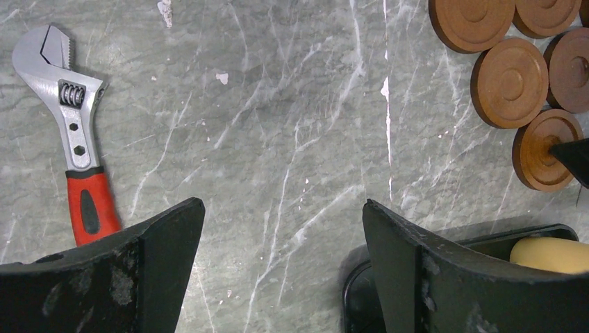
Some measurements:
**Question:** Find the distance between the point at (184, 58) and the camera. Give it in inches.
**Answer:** 11.2

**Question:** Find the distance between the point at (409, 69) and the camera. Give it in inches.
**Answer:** 13.5

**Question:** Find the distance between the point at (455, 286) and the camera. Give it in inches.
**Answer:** 2.6

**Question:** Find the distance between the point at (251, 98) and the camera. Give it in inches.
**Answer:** 12.0

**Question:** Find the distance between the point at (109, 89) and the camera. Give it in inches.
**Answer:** 10.7

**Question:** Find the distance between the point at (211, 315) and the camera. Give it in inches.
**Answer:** 12.4

